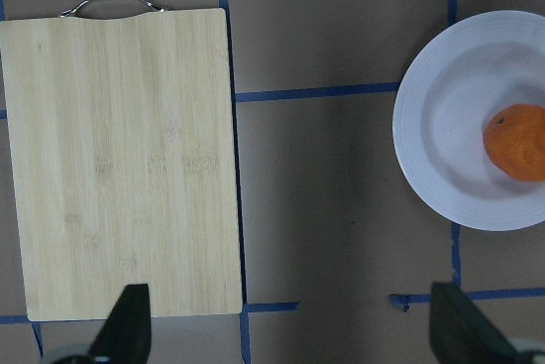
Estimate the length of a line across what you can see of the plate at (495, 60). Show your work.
Physical span ≈ 21.7 cm
Edge pixels: (478, 15), (478, 228)
Apparent span = 228 − 15 = 213 px
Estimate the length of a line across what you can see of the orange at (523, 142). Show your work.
Physical span ≈ 7.5 cm
Edge pixels: (523, 104), (523, 181)
Apparent span = 181 − 104 = 77 px
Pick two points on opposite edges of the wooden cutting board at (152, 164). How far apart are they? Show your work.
Physical span ≈ 24.1 cm
Edge pixels: (13, 173), (234, 159)
Apparent span = √((234 − 13)² + (173 − 159)²) = 221 px
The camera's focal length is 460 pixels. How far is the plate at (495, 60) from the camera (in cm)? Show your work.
Depth = focal length × physical span ÷ apparent span = 460 × 21.7 ÷ 213 = 46.9 cm
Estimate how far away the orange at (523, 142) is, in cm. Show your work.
Depth = focal length × physical span ÷ apparent span = 460 × 7.5 ÷ 77 = 44.8 cm
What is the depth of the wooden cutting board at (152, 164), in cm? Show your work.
Depth = focal length × physical span ÷ apparent span = 460 × 24.1 ÷ 221 = 50.2 cm
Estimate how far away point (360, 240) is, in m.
0.51
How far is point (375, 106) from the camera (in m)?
0.50
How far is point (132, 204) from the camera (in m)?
0.50
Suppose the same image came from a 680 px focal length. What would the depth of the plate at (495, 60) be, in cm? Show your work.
Depth = focal length × physical span ÷ apparent span = 680 × 21.7 ÷ 213 = 69.3 cm
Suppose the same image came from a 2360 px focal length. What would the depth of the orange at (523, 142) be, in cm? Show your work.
Depth = focal length × physical span ÷ apparent span = 2360 × 7.5 ÷ 77 = 229.9 cm
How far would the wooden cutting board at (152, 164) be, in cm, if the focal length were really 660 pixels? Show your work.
Depth = focal length × physical span ÷ apparent span = 660 × 24.1 ÷ 221 = 72.0 cm
